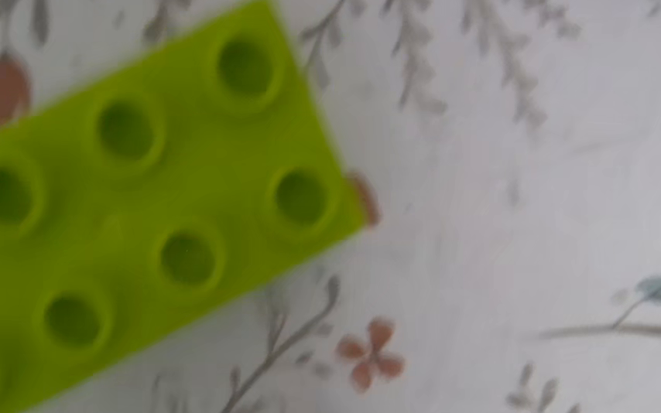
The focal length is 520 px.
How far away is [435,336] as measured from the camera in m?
0.089

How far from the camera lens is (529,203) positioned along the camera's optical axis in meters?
0.092

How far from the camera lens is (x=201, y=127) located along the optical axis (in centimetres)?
6.6

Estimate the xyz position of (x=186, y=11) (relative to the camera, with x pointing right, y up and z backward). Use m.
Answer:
(-0.022, 0.026, -0.080)

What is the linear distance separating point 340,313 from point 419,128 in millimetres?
31

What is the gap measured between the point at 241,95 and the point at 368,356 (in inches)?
1.77

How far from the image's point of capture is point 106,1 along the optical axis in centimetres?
7.8

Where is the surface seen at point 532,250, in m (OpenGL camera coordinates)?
(0.034, -0.008, -0.093)

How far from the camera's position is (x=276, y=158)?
6.8 cm

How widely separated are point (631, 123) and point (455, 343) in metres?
0.045

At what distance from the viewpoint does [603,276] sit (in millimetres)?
95

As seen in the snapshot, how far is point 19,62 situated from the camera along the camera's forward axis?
0.075 m

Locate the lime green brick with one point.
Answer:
(94, 223)

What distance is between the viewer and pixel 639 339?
0.097 m
